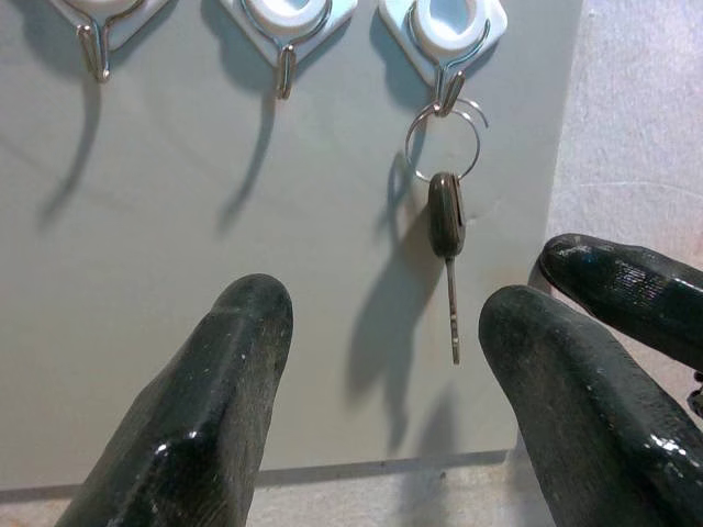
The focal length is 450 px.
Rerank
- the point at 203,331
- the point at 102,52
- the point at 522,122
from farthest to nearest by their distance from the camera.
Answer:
the point at 522,122 > the point at 102,52 > the point at 203,331

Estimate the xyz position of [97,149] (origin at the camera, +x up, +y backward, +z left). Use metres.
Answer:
(0.043, -0.166, 0.096)

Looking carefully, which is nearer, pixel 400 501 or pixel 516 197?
pixel 516 197

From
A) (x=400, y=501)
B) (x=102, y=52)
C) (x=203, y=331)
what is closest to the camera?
(x=203, y=331)

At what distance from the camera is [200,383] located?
6.2cm

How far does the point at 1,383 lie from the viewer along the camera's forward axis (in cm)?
17.9

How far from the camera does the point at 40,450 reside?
0.190 m

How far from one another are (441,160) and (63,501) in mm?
225

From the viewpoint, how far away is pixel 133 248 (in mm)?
176

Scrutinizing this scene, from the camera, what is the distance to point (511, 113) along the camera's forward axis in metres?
0.195

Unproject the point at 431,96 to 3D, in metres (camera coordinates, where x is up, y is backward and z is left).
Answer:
(0.070, -0.185, -0.032)

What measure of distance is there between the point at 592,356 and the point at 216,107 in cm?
15.5

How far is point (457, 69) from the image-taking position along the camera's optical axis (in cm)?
18.2

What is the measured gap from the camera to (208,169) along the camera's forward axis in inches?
6.89

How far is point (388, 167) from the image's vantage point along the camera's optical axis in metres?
0.188

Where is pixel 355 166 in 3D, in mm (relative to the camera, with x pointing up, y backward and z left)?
(41, -185, 0)

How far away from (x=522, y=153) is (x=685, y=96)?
9.6cm

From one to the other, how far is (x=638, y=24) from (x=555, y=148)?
0.068 meters

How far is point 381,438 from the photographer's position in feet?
0.732

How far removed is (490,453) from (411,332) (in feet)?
0.308

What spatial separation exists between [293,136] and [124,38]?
68 millimetres

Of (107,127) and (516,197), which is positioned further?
(516,197)
